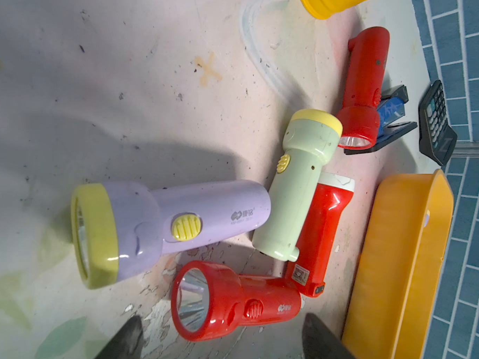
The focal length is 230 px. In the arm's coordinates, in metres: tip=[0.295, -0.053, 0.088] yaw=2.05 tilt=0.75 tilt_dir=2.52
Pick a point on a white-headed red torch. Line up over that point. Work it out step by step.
White-headed red torch: pixel (319, 236)
Where the gripper would land: (147, 252)
Gap right in the picture ≈ 0.158 m
Gap up in the picture ≈ -0.019 m (measured in the arm's xy plane; from this camera angle, the point appears above the landing spot)
Picture right, in the arm's axes = (cos(yaw), sin(yaw)) = (cos(2.05), sin(2.05)) = (-0.461, 0.887)
Picture up, in the arm's axes = (-sin(yaw), cos(yaw)) = (-0.887, -0.461)
Move = gap right × picture right + gap up × picture up = 0.158 × (-0.461, 0.887) + (-0.019) × (-0.887, -0.461) = (-0.056, 0.149) m
Goal = tip + move = (0.295, -0.053) + (-0.056, 0.149) = (0.239, 0.096) m
Length of the move = √((-0.056)² + 0.149²) = 0.159 m
Lined up before moving (within 0.02 m)? 0.159 ≥ 0.02, so no
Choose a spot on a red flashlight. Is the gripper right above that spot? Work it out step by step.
Red flashlight: pixel (232, 301)
Where the gripper would land: (147, 252)
Gap right in the picture ≈ 0.036 m
Gap up in the picture ≈ -0.026 m
Picture right, in the arm's axes = (cos(yaw), sin(yaw)) = (cos(2.05), sin(2.05)) = (-0.461, 0.887)
Picture up, in the arm's axes = (-sin(yaw), cos(yaw)) = (-0.887, -0.461)
Move = gap right × picture right + gap up × picture up = 0.036 × (-0.461, 0.887) + (-0.026) × (-0.887, -0.461) = (0.006, 0.044) m
Goal = tip + move = (0.295, -0.053) + (0.006, 0.044) = (0.301, -0.009) m
Length of the move = √(0.006² + 0.044²) = 0.044 m
Lined up (within 0.02 m)? 0.044 ≥ 0.02, so no
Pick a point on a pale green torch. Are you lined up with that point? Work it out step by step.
Pale green torch: pixel (297, 193)
Where the gripper would land: (147, 252)
Gap right in the picture ≈ 0.115 m
Gap up in the picture ≈ 0.027 m
Picture right, in the arm's axes = (cos(yaw), sin(yaw)) = (cos(2.05), sin(2.05)) = (-0.461, 0.887)
Picture up, in the arm's axes = (-sin(yaw), cos(yaw)) = (-0.887, -0.461)
Move = gap right × picture right + gap up × picture up = 0.115 × (-0.461, 0.887) + 0.027 × (-0.887, -0.461) = (-0.077, 0.090) m
Goal = tip + move = (0.295, -0.053) + (-0.077, 0.090) = (0.218, 0.037) m
Length of the move = √((-0.077)² + 0.090²) = 0.118 m
Lined up (within 0.02 m)? 0.118 ≥ 0.02, so no
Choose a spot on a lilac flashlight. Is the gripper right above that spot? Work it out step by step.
Lilac flashlight: pixel (177, 225)
Where the gripper would land: (147, 252)
Gap right in the picture ≈ 0.001 m
Gap up in the picture ≈ 0.026 m
Picture right, in the arm's axes = (cos(yaw), sin(yaw)) = (cos(2.05), sin(2.05)) = (-0.461, 0.887)
Picture up, in the arm's axes = (-sin(yaw), cos(yaw)) = (-0.887, -0.461)
Move = gap right × picture right + gap up × picture up = 0.001 × (-0.461, 0.887) + 0.026 × (-0.887, -0.461) = (-0.024, -0.011) m
Goal = tip + move = (0.295, -0.053) + (-0.024, -0.011) = (0.271, -0.064) m
Length of the move = √((-0.024)² + (-0.011)²) = 0.026 m
Lined up (within 0.02 m)? 0.026 ≥ 0.02, so no
